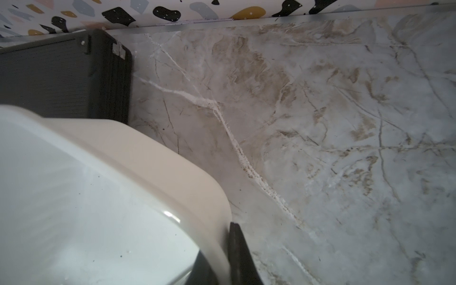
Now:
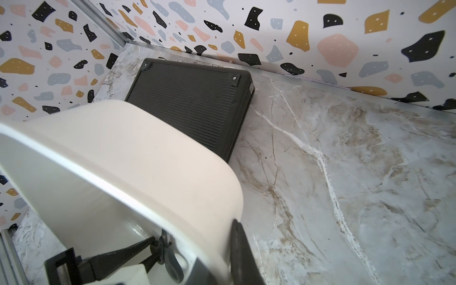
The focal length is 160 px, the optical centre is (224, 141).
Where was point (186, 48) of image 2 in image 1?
[45, 28]
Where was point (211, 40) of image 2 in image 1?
[57, 4]
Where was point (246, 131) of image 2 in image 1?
[136, 106]
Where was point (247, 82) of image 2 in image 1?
[105, 44]
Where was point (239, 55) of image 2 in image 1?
[104, 15]
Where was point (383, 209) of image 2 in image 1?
[281, 138]
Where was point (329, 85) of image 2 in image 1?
[211, 22]
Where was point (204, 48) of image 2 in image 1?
[63, 20]
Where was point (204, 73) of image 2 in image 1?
[50, 49]
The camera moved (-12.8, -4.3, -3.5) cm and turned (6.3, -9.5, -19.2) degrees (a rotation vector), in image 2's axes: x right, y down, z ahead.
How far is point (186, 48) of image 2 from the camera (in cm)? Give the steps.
Same point in image 1: (45, 28)
Lens distortion: small, but non-square pixels can throw off triangulation
Estimated depth ≈ 47.4 cm
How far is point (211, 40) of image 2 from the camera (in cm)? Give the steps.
Same point in image 1: (57, 4)
Lens distortion: small, but non-square pixels can throw off triangulation
Estimated depth ≈ 38.9 cm
